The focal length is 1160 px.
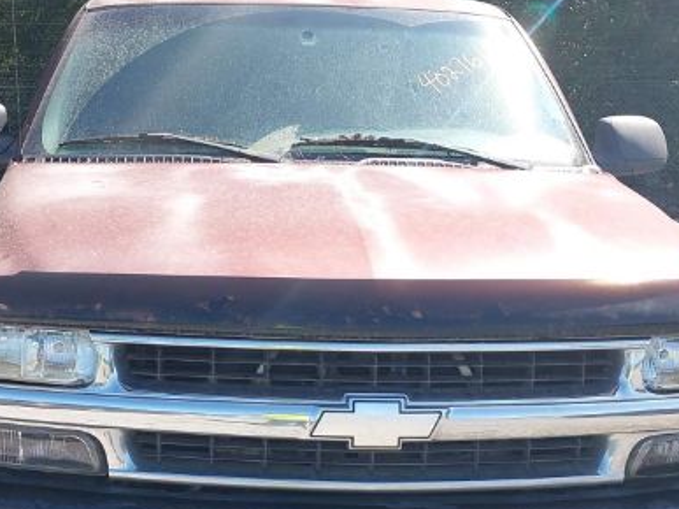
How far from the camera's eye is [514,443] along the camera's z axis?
2765 millimetres

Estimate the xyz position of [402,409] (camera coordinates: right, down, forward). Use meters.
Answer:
(0.14, 0.35, 2.63)

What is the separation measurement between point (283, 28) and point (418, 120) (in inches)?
28.7

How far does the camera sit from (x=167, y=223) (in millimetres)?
3038

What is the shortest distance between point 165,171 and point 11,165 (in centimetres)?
63

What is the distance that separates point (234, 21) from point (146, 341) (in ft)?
7.30

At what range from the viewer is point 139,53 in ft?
14.3

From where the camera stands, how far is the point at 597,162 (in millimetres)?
4463

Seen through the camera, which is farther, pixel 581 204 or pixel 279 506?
pixel 581 204

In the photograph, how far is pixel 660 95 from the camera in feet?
50.5

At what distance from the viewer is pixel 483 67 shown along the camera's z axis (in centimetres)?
447

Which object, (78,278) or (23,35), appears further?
(23,35)

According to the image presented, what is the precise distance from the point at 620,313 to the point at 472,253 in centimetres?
38

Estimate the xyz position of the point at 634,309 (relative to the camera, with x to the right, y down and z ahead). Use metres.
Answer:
(0.68, 0.13, 2.76)

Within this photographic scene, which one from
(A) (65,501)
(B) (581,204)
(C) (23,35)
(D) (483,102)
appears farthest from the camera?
(C) (23,35)

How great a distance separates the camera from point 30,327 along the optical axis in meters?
2.63

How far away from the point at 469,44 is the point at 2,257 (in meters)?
2.34

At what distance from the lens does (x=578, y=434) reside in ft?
9.04

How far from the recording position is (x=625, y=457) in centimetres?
281

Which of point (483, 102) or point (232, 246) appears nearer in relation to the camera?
point (232, 246)

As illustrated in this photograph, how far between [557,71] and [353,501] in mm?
13443

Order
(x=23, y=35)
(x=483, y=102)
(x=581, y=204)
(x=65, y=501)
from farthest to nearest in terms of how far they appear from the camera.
1. (x=23, y=35)
2. (x=483, y=102)
3. (x=581, y=204)
4. (x=65, y=501)

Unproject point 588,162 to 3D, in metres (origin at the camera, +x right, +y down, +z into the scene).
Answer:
(0.86, -0.31, 4.17)
